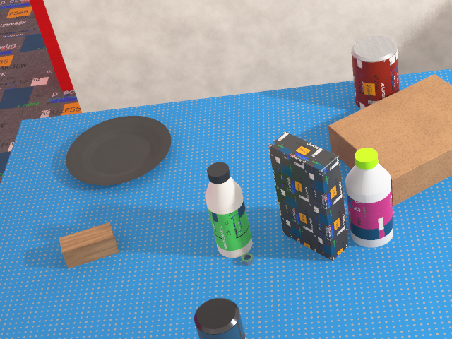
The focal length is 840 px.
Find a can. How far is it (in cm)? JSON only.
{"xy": [374, 69], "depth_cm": 134.4}
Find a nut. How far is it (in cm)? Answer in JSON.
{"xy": [247, 261], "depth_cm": 118.7}
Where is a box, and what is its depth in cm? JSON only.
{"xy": [309, 195], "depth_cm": 111.6}
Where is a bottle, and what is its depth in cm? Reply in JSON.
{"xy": [369, 200], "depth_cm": 112.1}
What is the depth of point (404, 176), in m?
1.21
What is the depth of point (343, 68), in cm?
189.1
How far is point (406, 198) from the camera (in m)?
1.24
